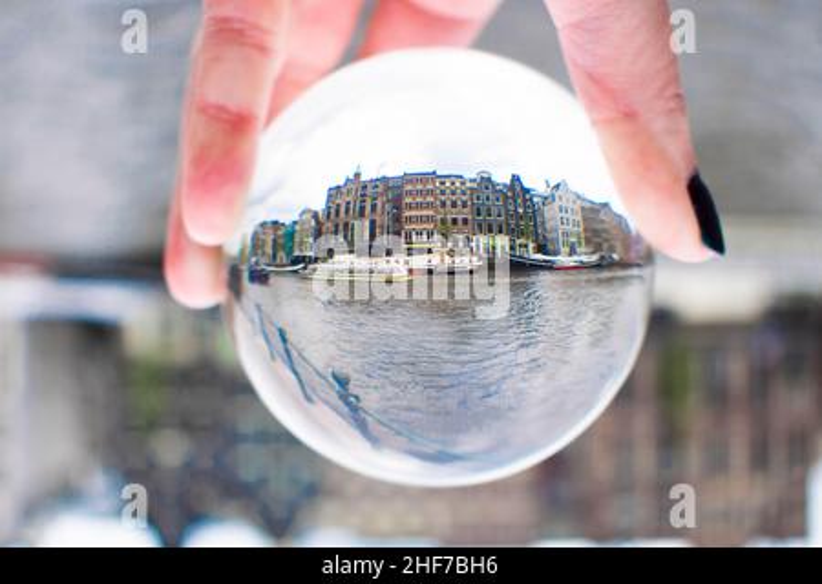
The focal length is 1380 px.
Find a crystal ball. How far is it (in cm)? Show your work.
Pixel: (437, 269)
Edge pixels: (411, 50), (463, 484)
Size in pixels = sqrt((463 - 411)^2 + (484 - 50)^2) = 437 px
Actual size: about 8.0 cm
Depth = focal length * actual size / size in pixels = 1380 * 8.0 / 437 = 25.3 cm
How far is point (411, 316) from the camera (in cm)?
24.7
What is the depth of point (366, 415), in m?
0.26
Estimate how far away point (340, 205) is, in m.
0.24
